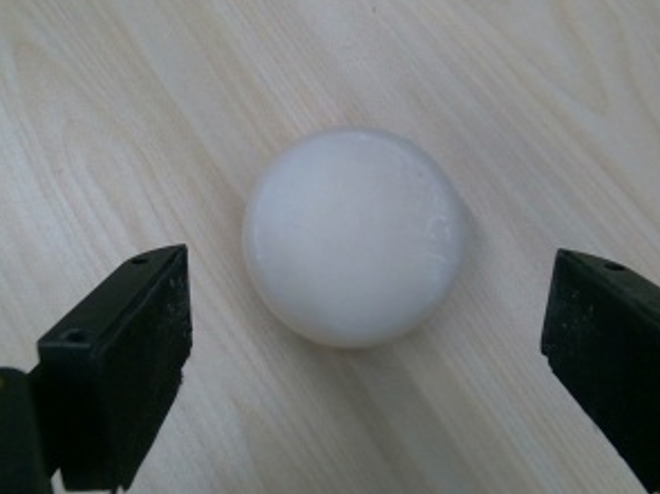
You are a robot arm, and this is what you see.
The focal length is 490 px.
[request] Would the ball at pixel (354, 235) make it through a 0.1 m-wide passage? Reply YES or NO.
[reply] YES
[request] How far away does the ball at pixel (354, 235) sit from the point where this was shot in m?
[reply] 0.137 m
